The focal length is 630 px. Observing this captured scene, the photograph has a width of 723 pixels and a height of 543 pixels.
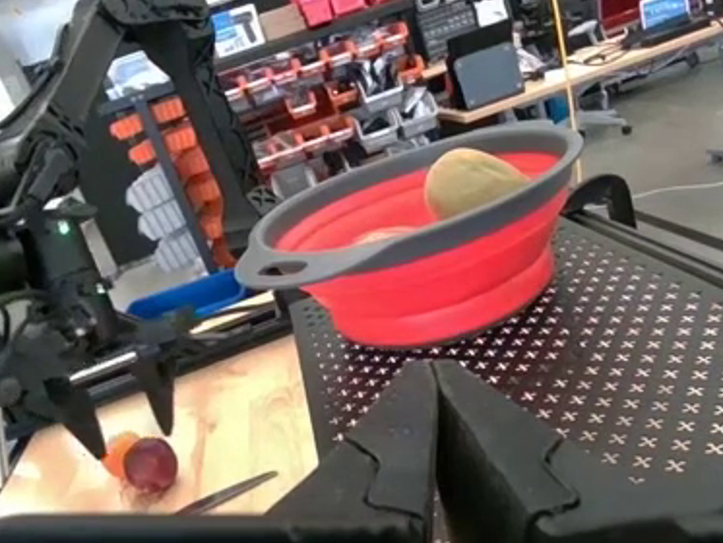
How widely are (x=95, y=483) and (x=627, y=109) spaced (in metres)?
4.954

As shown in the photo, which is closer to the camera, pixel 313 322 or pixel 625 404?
pixel 625 404

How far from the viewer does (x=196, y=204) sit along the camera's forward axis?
2.778 meters

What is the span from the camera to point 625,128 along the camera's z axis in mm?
4294

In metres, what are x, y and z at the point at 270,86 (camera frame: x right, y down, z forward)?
(-0.337, -0.685, 2.320)

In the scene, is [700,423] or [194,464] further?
[194,464]

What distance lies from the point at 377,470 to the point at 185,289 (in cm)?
271.5

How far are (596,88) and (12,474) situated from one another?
4832 mm

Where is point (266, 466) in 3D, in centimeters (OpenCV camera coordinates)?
(-8.2, 16.9, 54.0)

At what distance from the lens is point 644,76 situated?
16.720 ft

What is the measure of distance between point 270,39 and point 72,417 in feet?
6.520

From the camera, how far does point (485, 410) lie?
8.2 cm

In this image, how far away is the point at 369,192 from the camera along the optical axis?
459 mm

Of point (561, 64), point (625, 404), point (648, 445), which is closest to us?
point (648, 445)

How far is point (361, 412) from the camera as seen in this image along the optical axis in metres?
0.310

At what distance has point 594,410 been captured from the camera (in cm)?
25.7

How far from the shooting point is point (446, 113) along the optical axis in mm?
2387

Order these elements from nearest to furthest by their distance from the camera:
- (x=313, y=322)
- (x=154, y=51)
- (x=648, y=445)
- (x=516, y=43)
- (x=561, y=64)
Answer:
(x=648, y=445) → (x=313, y=322) → (x=154, y=51) → (x=516, y=43) → (x=561, y=64)

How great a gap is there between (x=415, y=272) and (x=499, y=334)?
0.228 ft

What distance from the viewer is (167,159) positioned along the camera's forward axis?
267.8 centimetres

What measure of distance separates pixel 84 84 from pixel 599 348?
0.499 m

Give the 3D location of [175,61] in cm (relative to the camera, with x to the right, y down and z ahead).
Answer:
(-19.9, -22.5, 66.8)

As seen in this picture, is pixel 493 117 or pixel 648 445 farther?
pixel 493 117
